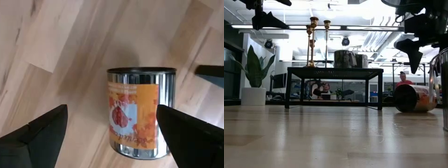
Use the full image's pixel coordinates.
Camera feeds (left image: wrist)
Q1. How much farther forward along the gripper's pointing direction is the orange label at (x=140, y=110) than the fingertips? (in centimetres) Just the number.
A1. 3.3

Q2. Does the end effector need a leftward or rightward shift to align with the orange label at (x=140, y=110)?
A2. right

